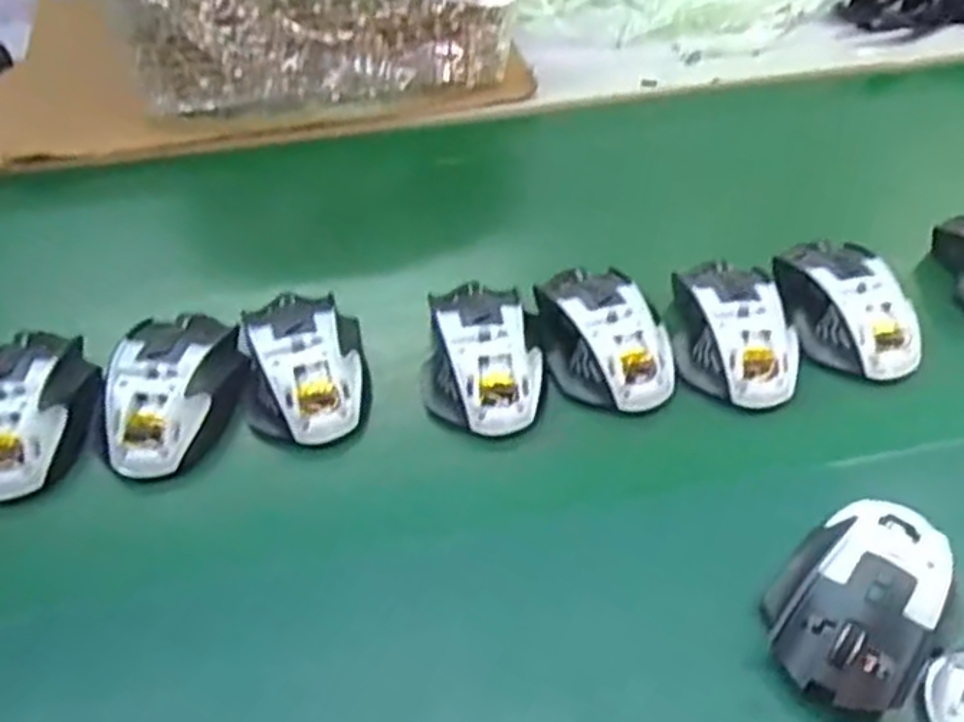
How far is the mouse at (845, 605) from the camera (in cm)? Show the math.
Opposite edges: (864, 498), (864, 712)
Real size ≈ 10.1 cm
Size in the image = 712 − 498 = 214 px
Focal length ≈ 890 px
Depth = focal length × real size / size in the image = 890 × 10.1 / 214 = 42.0 cm
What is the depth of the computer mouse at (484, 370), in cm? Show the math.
Opposite edges: (477, 282), (478, 436)
Real size ≈ 9.2 cm
Size in the image = √((478 − 477)² + (436 − 282)²) = 154 px
Depth = focal length × real size / size in the image = 890 × 9.2 / 154 = 53.2 cm
